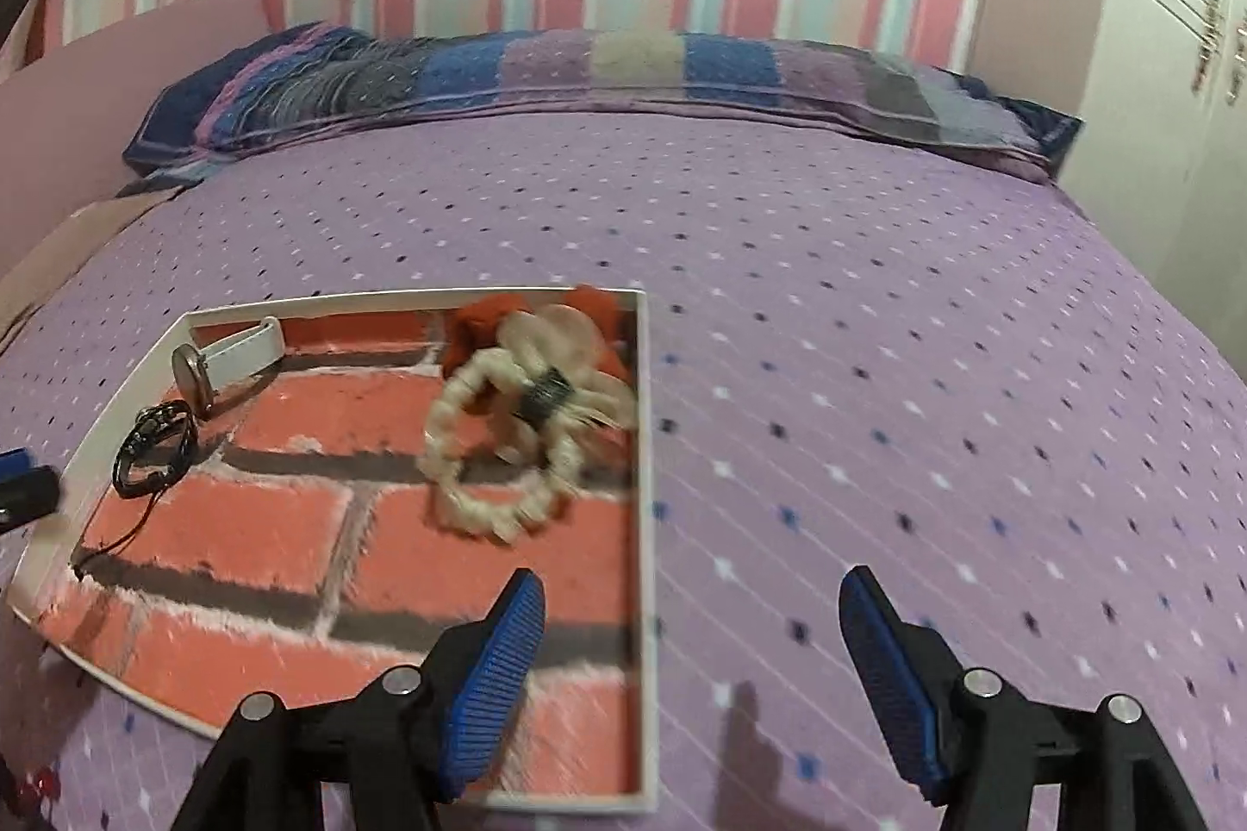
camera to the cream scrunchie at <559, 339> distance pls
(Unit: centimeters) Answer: About 21.0 cm from the camera.
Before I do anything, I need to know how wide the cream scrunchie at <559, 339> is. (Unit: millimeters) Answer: I'd put it at 61 mm.
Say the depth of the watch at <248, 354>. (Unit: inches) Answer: Approximately 8.8 in.
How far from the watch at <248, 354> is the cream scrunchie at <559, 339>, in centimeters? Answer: About 19.6 cm.
